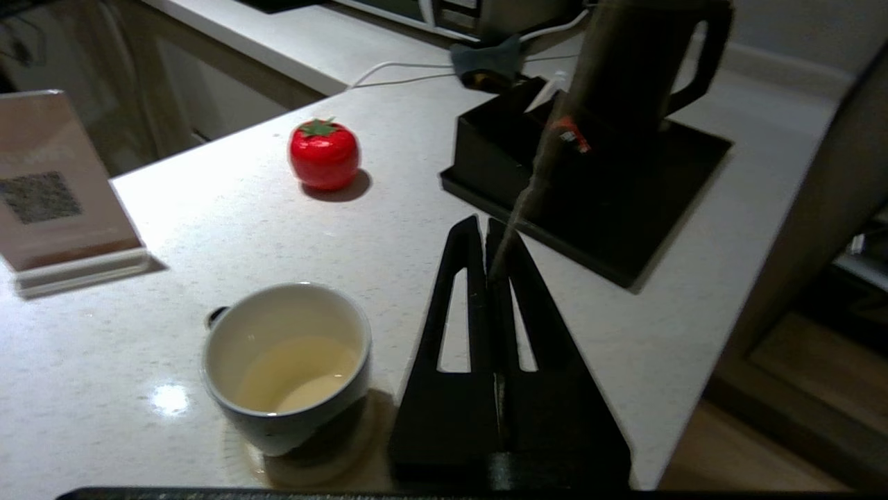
Going to the red tomato-shaped timer after the kettle, would the gripper head right or left? Left.
To touch the red tomato-shaped timer and then the kettle, should the gripper travel to the right or left? Right.
A scan reads the image's pixels row by row starting from the bottom. Which does it reach first, the kettle or the red tomato-shaped timer? The red tomato-shaped timer.
